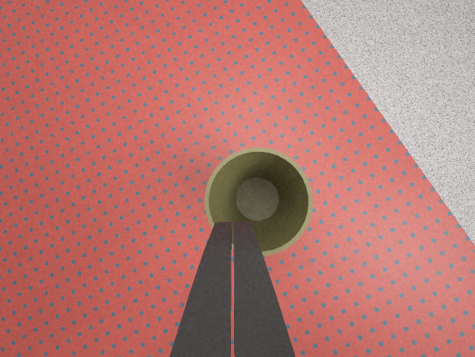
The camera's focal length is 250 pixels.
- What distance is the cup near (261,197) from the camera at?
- 27.1 cm.
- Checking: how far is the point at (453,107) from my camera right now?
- 114.7 cm.
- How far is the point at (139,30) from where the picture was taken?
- 30.0 cm.
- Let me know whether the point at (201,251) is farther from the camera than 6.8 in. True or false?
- True.
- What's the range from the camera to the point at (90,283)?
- 28.3 cm.
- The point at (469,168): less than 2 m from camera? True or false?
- True.
